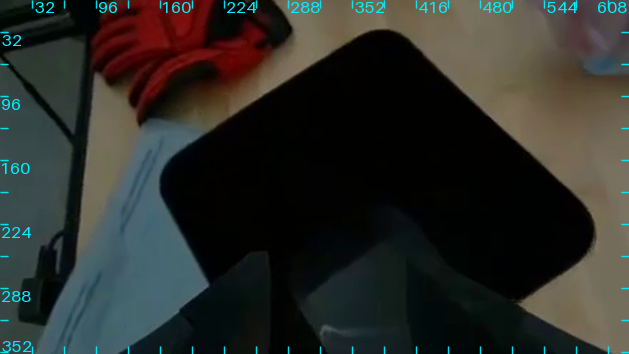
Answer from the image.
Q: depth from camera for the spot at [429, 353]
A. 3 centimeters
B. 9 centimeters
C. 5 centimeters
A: B. 9 centimeters
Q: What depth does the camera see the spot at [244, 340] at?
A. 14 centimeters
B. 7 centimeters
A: B. 7 centimeters
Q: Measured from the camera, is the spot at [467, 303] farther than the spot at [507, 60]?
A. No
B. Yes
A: A. No
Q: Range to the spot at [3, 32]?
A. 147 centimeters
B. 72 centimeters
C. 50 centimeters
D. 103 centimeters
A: B. 72 centimeters
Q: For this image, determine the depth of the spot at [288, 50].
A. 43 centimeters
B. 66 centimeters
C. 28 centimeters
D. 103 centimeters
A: B. 66 centimeters
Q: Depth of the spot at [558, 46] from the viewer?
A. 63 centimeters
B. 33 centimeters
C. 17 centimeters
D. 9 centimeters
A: A. 63 centimeters
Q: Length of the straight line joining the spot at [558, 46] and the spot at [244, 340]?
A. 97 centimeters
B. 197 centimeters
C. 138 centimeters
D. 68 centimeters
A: D. 68 centimeters
